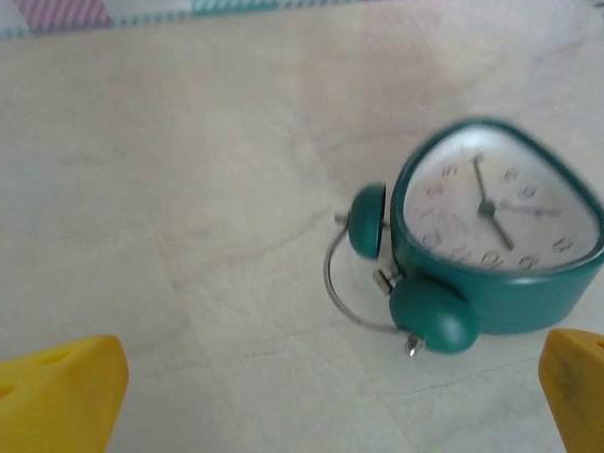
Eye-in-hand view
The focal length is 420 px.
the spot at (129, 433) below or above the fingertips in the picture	below
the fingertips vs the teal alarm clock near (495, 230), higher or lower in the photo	lower
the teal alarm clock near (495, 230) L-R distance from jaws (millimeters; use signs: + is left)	-69
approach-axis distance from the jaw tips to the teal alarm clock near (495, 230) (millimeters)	82
